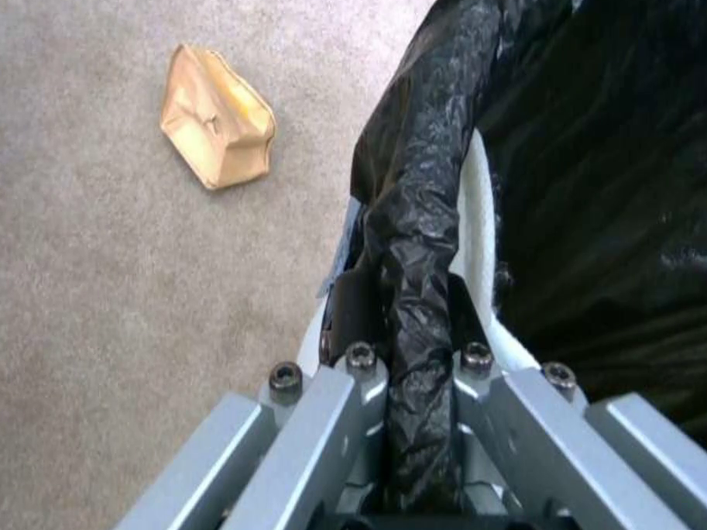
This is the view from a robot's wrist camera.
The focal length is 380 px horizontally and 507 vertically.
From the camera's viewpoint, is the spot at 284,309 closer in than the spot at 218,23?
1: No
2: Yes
2

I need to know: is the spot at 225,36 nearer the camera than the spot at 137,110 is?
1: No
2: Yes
1

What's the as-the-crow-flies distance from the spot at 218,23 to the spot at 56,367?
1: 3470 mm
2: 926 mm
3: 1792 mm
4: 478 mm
4

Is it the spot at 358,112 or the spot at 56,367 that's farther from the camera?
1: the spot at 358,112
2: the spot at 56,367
1

